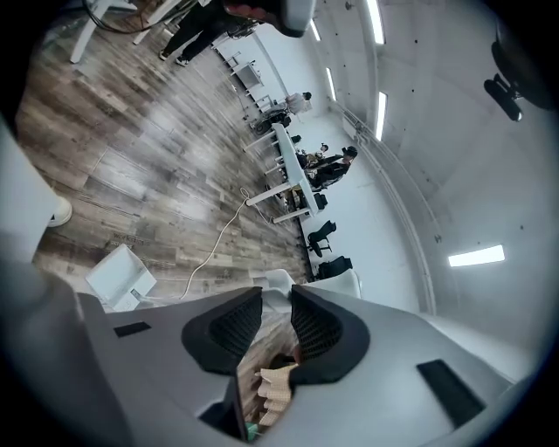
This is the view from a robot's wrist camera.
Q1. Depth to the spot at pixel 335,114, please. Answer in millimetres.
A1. 5105 mm.

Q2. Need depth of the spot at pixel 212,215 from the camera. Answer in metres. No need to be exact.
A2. 1.04 m.

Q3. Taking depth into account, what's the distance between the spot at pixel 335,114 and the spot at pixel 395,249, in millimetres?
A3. 6435 mm.

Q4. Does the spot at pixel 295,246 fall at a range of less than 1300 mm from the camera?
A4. No.

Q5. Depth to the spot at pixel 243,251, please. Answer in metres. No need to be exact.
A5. 1.27 m.

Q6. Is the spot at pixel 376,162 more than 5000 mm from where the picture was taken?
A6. No.

